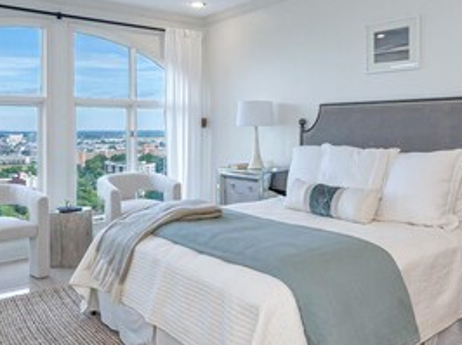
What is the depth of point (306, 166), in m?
4.000
